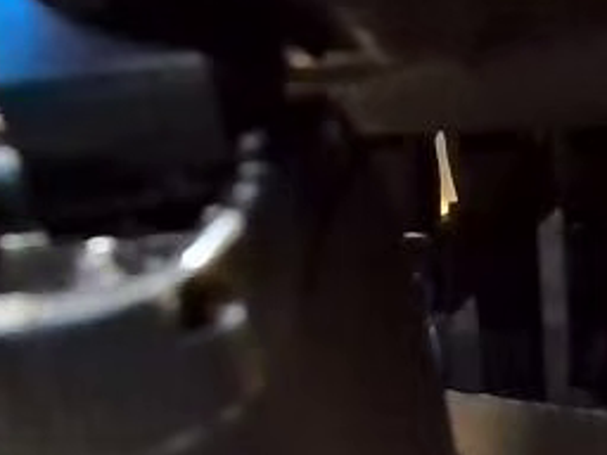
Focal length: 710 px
Prompt: Looking at this photo, what's the depth of the surface at (387, 309)?
Response: 6.2 cm

Prompt: How far is the surface at (605, 451) from me, looking through this camera?
Response: 10.8 cm

Prompt: What's the distance to the surface at (603, 340) from the camera position?
Response: 13.0 cm

Prompt: What depth would a depth sensor at the camera report for the surface at (546, 43)?
Response: 5.5 cm

Prompt: Tell me the distance between the surface at (546, 43) and the surface at (603, 340).
Response: 9.2 cm

Prompt: Find out if the surface at (577, 65) is farther than 9 cm from the camera
Response: No

Prompt: Tell me if the surface at (375, 325) is beyond 4 cm from the camera.
Response: Yes

Prompt: Give the depth of the surface at (501, 81) relative to the camera.
Response: 6.1 cm

